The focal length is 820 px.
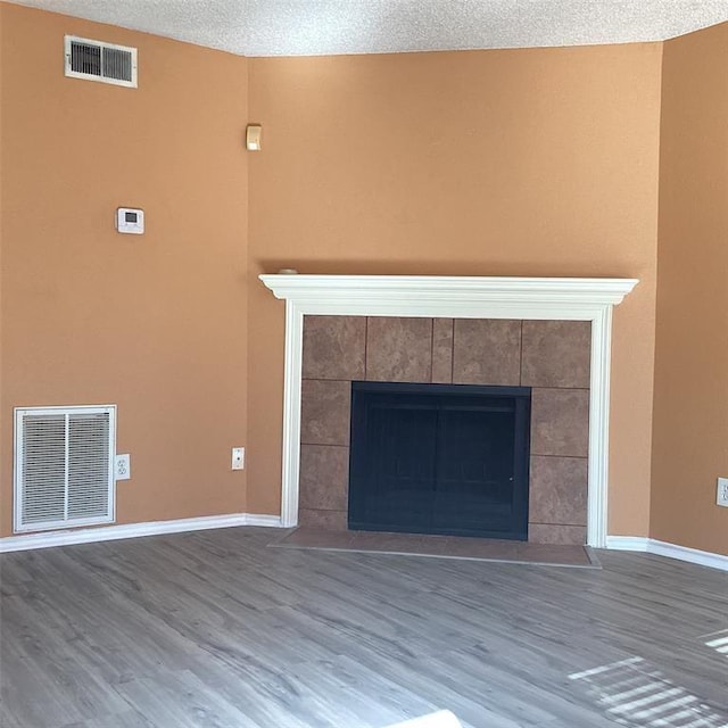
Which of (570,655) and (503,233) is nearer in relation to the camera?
(570,655)

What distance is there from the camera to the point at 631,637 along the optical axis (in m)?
2.75

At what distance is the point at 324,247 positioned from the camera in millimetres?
4098

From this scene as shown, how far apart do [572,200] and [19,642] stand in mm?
2944

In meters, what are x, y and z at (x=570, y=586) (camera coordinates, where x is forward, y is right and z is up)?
(3.29, 0.83, -0.89)

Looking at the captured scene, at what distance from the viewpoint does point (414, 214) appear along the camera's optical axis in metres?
4.01

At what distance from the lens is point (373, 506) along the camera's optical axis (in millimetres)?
4094

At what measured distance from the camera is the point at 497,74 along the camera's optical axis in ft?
12.8

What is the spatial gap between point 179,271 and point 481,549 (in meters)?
1.96

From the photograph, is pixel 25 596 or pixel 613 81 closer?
pixel 25 596

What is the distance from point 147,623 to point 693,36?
3.32m

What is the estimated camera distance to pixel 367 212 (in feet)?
13.3

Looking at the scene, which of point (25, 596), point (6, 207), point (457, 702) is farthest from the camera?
point (6, 207)

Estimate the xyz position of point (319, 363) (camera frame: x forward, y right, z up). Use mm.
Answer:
(4098, -225, 3)

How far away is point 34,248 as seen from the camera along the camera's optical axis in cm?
364

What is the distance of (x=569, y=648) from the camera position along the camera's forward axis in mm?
2627

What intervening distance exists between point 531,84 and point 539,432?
5.42 ft

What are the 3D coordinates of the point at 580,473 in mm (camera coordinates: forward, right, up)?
(3879, 1025, -519)

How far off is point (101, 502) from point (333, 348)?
1319mm

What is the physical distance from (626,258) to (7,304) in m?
2.81

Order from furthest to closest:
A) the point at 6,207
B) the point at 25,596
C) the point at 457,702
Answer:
the point at 6,207 → the point at 25,596 → the point at 457,702

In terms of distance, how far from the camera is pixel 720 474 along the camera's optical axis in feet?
11.8

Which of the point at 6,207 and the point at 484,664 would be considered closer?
the point at 484,664
